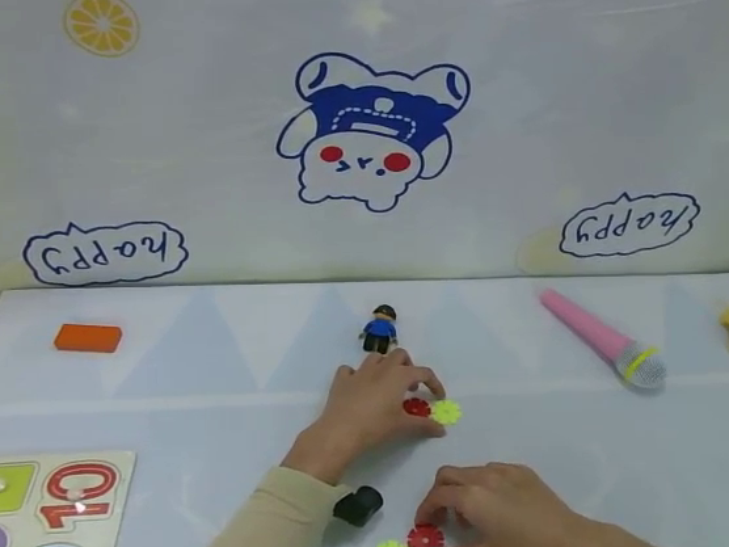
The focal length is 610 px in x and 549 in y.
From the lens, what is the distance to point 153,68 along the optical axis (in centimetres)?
59.2

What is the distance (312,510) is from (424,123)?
426 millimetres

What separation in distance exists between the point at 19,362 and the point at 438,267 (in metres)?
0.48

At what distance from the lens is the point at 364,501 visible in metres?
0.55

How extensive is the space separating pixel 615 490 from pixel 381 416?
0.814ft

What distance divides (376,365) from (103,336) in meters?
0.31

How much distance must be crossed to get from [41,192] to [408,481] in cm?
49.9

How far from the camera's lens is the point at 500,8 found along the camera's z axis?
56.2 cm

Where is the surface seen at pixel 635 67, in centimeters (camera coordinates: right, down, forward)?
(27.8, -23.4, 60.5)

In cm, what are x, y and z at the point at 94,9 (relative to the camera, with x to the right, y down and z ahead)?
(-23.0, -25.2, 55.1)

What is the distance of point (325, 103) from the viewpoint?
2.040ft

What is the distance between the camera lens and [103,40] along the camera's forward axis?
0.57 metres

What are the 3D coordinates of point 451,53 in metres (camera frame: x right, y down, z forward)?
(0.087, -0.239, 0.594)

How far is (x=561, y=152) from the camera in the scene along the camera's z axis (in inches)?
26.58

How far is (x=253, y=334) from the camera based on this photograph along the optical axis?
72.4 cm

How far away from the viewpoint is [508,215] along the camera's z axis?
2.401ft

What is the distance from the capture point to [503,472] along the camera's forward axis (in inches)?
20.25

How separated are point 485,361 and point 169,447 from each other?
1.128 feet
